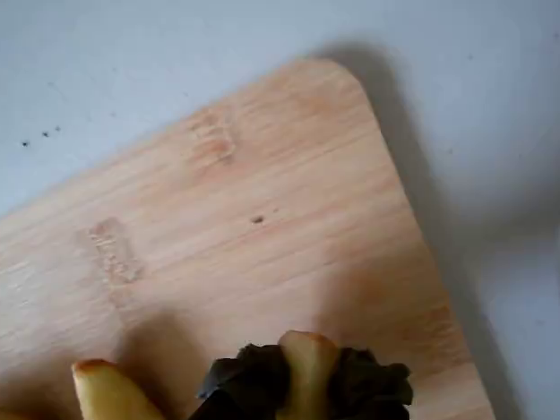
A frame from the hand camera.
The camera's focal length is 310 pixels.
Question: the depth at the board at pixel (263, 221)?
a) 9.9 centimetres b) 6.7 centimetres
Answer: a)

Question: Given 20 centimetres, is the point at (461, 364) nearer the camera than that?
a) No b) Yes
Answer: b)

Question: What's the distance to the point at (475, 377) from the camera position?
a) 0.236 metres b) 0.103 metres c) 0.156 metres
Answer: b)

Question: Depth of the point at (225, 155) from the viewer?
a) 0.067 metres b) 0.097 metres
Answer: b)

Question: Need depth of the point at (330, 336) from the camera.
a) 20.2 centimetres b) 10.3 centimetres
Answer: b)

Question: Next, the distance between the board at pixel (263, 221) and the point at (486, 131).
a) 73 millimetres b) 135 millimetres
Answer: a)

